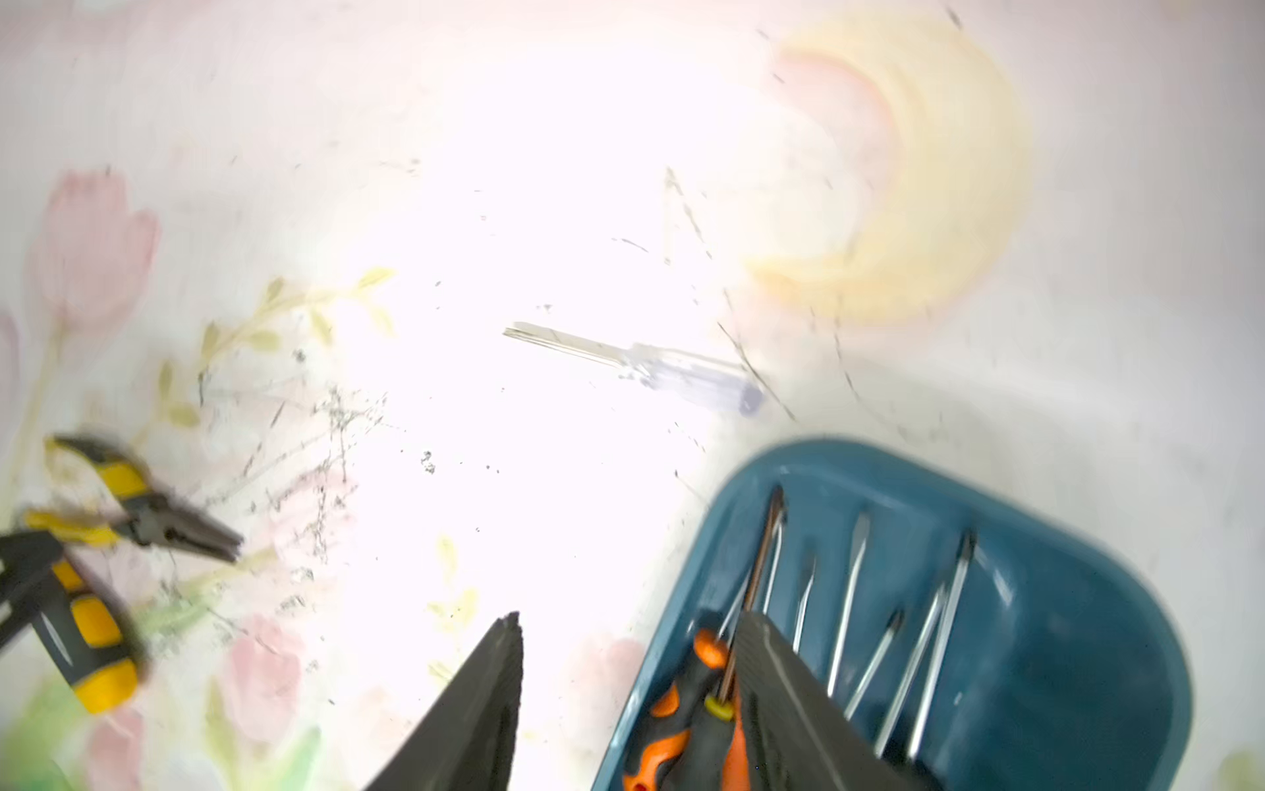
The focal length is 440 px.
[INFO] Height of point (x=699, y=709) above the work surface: 2.0 cm
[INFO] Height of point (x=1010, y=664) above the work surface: 1.5 cm
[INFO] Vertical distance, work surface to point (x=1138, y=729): 6.3 cm
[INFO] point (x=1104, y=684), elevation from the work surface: 5.1 cm
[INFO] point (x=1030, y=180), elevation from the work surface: 0.0 cm
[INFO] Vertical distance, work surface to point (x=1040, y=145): 0.0 cm
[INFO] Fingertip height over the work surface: 14.7 cm
